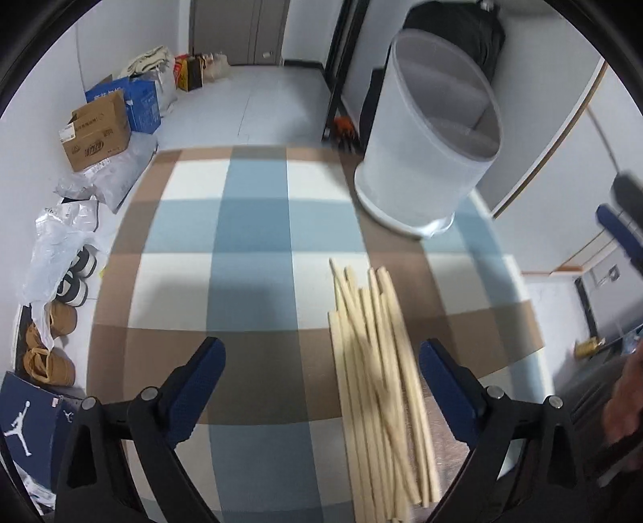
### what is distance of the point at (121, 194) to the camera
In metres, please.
~0.623 metres

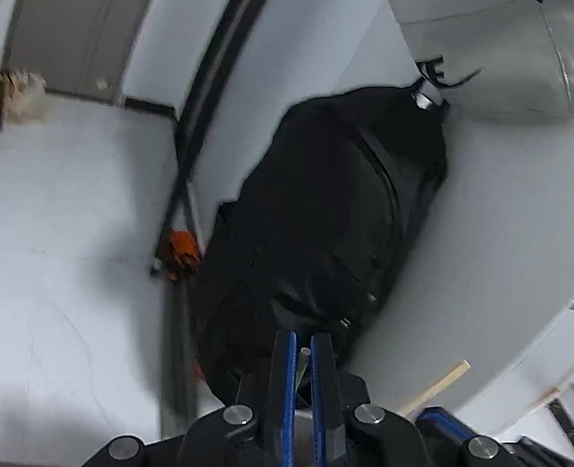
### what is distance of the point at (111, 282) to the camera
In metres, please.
~0.930 metres

